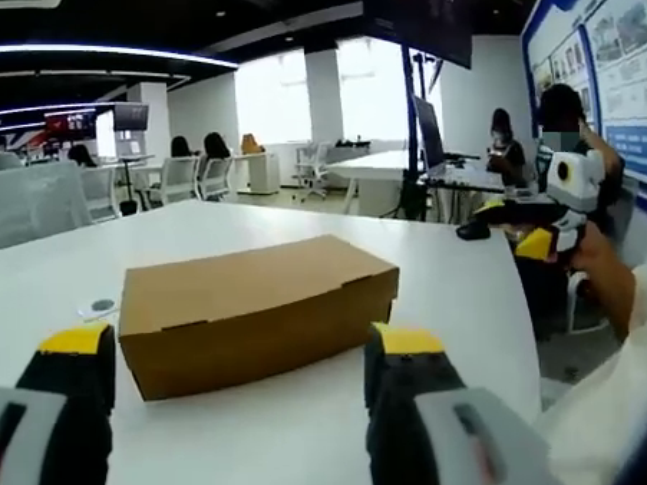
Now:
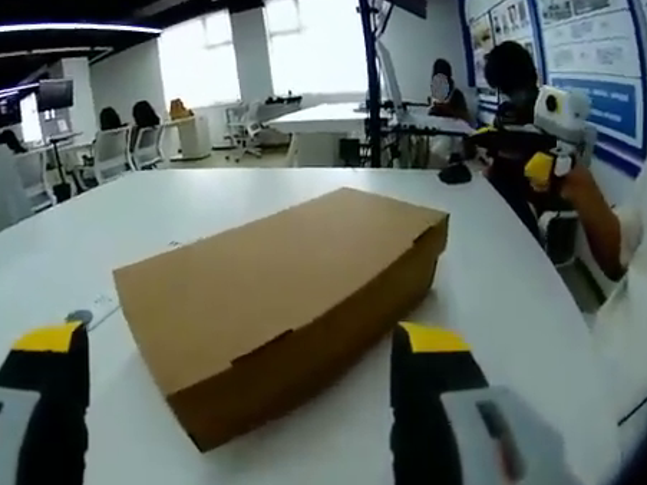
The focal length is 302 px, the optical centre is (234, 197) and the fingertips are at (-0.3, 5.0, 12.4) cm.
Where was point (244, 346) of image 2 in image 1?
[179, 323]
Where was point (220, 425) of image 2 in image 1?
[161, 380]
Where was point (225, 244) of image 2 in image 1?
[217, 263]
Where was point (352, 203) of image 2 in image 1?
[325, 247]
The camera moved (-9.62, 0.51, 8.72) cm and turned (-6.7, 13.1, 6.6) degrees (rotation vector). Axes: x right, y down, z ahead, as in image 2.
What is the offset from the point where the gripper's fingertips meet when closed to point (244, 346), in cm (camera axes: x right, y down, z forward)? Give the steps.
Match in image 1: (179, 323)
Lens distortion: significant, but it mostly cancels in the depth
Corrected for the turn = (179, 323) rotated by (6.7, -13.1, -6.6) degrees = (121, 299)
Parallax in x = 121 − 244 = -123 px
Pixels from centre = 121 − 234 = -113 px
Depth = (focal length × move right − pixels from centre × move ahead) / parallax = (302 × (-9.62) − (-113) × 8.72) / (-123) = (-2905.24 − (-985.36)) / (-123) = -1919.88 / (-123) = 15.6 cm
Right of the camera ≈ 0.6 cm
Down from the camera ≈ 8.4 cm
Offset = (right, down, depth) − fingertips = (0.6, 8.4, 15.6) − (-0.3, 5.0, 12.4) = (0.9, 3.4, 3.2) cm
Is that point where the fingertips would close? no
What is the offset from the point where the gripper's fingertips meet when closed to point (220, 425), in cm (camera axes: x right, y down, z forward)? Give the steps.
Match in image 1: (161, 380)
Lens distortion: too large to triangulate
Depth ≈ 15.2 cm
Right of the camera ≈ -0.9 cm
Down from the camera ≈ 14.5 cm
Offset = (right, down, depth) − fingertips = (-0.9, 14.5, 15.2) − (-0.3, 5.0, 12.4) = (-0.6, 9.5, 2.8) cm
Is that point where the fingertips would close? no
